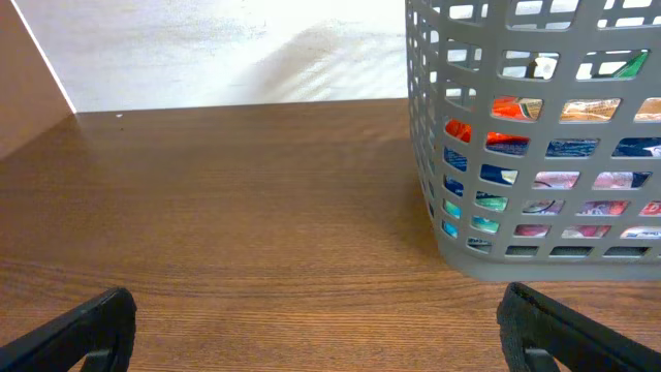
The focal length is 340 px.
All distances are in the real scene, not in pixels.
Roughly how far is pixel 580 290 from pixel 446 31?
236 mm

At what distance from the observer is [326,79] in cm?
59.2

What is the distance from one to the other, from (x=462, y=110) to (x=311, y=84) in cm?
44.6

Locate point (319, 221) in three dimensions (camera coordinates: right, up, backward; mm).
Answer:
(-13, -37, -354)

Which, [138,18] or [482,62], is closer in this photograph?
[482,62]

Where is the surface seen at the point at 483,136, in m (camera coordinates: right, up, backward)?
(0.086, 0.028, -0.189)

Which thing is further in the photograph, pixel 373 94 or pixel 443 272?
pixel 373 94

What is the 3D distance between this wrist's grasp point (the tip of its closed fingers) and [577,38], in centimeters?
15.1

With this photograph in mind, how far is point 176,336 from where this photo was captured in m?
0.26

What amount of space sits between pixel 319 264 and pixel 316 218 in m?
0.06

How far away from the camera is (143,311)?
87mm

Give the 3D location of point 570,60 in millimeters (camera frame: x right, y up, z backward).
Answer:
(107, 57, -149)

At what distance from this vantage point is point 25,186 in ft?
1.49

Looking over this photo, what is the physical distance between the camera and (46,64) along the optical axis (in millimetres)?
601

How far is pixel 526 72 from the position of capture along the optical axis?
1.279 feet

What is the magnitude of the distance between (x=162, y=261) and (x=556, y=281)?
354 millimetres

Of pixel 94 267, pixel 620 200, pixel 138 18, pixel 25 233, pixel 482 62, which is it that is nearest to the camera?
pixel 482 62

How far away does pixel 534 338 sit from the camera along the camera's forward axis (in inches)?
3.08

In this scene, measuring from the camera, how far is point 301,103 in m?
0.61

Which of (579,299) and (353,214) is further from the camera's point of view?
(353,214)

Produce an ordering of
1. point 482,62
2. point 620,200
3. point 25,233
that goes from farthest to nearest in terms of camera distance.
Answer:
point 25,233 > point 620,200 > point 482,62

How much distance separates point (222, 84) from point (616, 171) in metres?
0.58

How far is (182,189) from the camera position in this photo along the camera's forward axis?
419mm

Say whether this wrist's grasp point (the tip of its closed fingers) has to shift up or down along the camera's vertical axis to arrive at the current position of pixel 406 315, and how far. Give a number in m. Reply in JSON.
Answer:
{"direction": "down", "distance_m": 0.067}

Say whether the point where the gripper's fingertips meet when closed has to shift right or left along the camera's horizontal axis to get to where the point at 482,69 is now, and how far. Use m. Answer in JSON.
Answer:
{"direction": "right", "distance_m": 0.077}

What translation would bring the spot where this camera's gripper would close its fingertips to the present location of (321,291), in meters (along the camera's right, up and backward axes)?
(-0.007, -0.056, -0.190)

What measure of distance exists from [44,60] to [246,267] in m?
0.60
